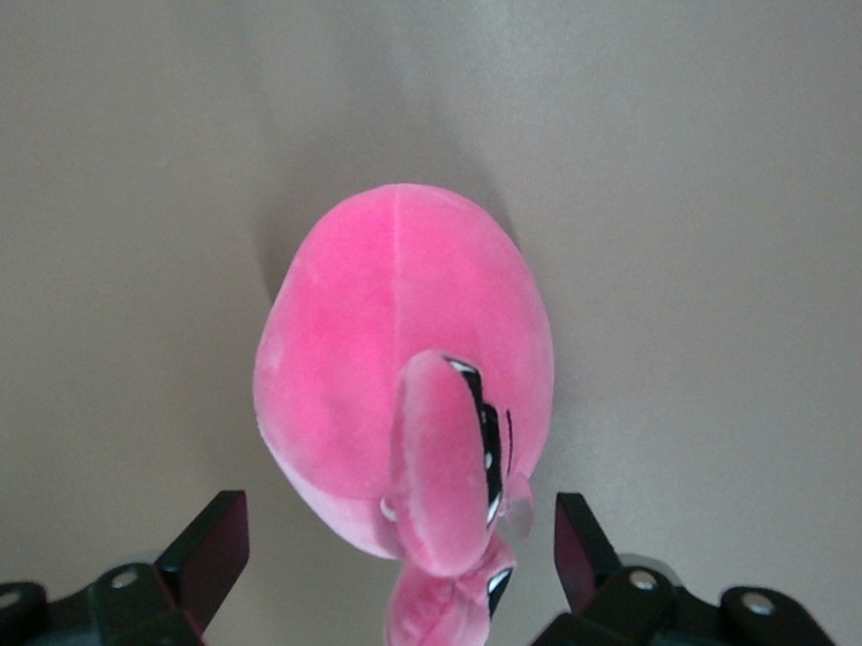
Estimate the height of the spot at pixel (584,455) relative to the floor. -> 0 mm
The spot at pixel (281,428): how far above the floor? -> 121 mm
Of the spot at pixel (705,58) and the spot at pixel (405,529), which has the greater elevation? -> the spot at pixel (405,529)
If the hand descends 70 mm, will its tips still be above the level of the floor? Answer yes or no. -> yes
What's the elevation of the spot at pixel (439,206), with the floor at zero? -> 75 mm
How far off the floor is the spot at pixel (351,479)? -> 140 mm
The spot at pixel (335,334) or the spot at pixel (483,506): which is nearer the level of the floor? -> the spot at pixel (335,334)
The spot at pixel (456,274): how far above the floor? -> 108 mm
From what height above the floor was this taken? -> 302 mm
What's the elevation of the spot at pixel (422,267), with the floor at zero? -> 109 mm
